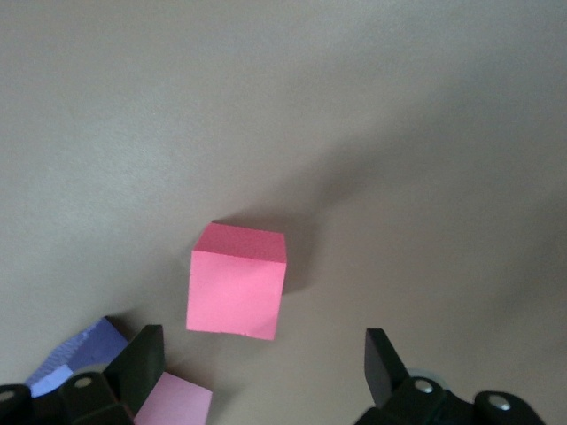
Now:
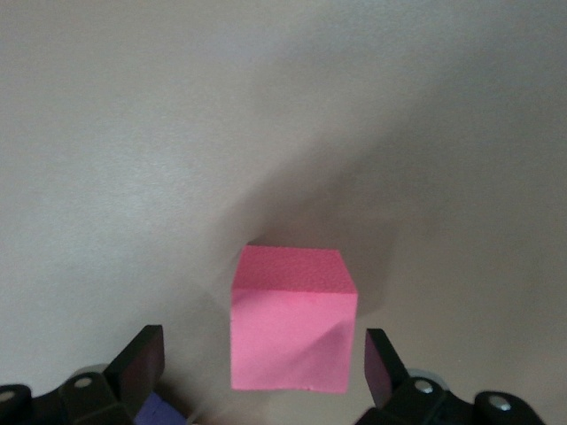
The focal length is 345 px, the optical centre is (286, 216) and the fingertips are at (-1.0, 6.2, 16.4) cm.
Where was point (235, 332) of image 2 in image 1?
[192, 284]
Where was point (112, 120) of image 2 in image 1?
[112, 112]
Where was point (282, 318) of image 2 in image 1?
[229, 277]
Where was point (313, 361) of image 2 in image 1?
[249, 312]
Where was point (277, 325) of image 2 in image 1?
[225, 281]
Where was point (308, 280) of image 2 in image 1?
[253, 250]
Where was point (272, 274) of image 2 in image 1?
[226, 244]
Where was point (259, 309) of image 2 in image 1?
[212, 268]
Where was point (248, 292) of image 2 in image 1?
[204, 254]
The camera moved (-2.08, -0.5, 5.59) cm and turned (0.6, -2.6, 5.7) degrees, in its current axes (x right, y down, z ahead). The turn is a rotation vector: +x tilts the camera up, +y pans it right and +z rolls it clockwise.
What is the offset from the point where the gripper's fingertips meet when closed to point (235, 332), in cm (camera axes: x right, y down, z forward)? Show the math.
Match in image 1: (192, 284)
Lens distortion: small
With the camera's turn undone = (192, 284) rotated by (-0.6, 2.6, -5.7) degrees = (216, 295)
Parallax in y = 295 - 332 = -37 px
Pixels from centre = 295 - 216 = 79 px
Depth = (focal length × move down - pixels from centre × move ahead) / parallax = (345 × (-0.5) - 79 × 5.59) / (-37) = (-172.5 - 441.61) / (-37) = -614.11 / (-37) = 16.6 cm
Right of the camera = (x - centre x) × depth / focal length = (235 - 286) × 16.6 / 345 = -2.5 cm
Down from the camera = (y - centre y) × depth / focal length = (332 - 216) × 16.6 / 345 = 5.6 cm
From the fingertips = (right, down, depth) - fingertips = (-2.5, 5.6, 16.6) - (-1.0, 6.2, 16.4) = (-1.5, -0.6, 0.2) cm
Is that point where the fingertips would close? yes
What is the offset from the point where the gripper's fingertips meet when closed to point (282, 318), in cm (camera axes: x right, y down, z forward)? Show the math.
Match in image 1: (229, 277)
Lens distortion: small
With the camera's turn undone = (229, 277) rotated by (-0.6, 2.6, -5.7) degrees = (251, 285)
Parallax in y = 285 - 318 = -33 px
Pixels from centre = 285 - 216 = 69 px
Depth = (focal length × move down - pixels from centre × move ahead) / parallax = (345 × (-0.5) - 69 × 5.59) / (-33) = (-172.5 - 385.71) / (-33) = -558.21 / (-33) = 16.9 cm
Right of the camera = (x - centre x) × depth / focal length = (282 - 286) × 16.9 / 345 = -0.2 cm
Down from the camera = (y - centre y) × depth / focal length = (318 - 216) × 16.9 / 345 = 5.0 cm
From the fingertips = (right, down, depth) - fingertips = (-0.2, 5.0, 16.9) - (-1.0, 6.2, 16.4) = (0.8, -1.2, 0.5) cm
Is that point where the fingertips would close? maybe
